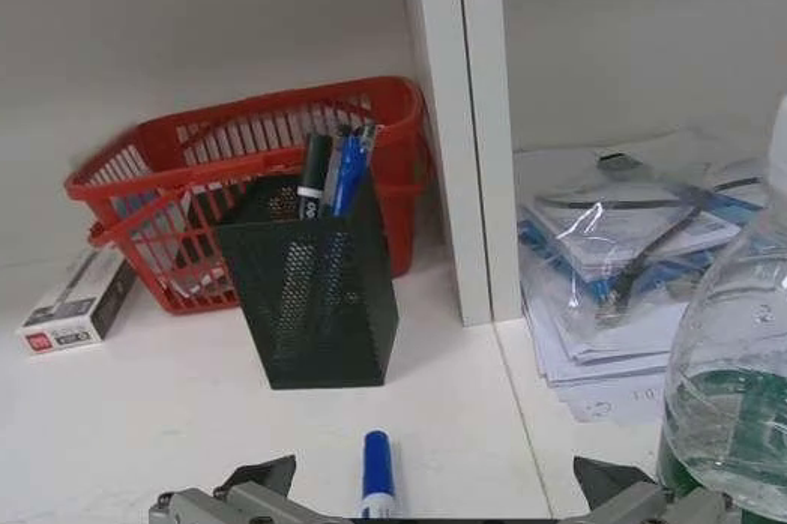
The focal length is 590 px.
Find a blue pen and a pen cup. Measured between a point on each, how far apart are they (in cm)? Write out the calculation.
Blue pen: at (376, 482), depth ~ 27.0 cm
Pen cup: at (313, 280), depth ~ 31.1 cm
Offset in the image plane ~ 10.3 cm
Depth offset = 31.1 - 27.0 = 4.1 cm
Distance = sqrt(offset in the image plane**2 + depth offset**2) = sqrt(10.3**2 + 4.1**2) = 11.1 cm
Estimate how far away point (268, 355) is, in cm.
34.5
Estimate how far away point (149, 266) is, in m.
0.423
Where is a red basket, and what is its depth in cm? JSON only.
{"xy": [159, 186], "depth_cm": 37.4}
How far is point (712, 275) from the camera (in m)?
0.152
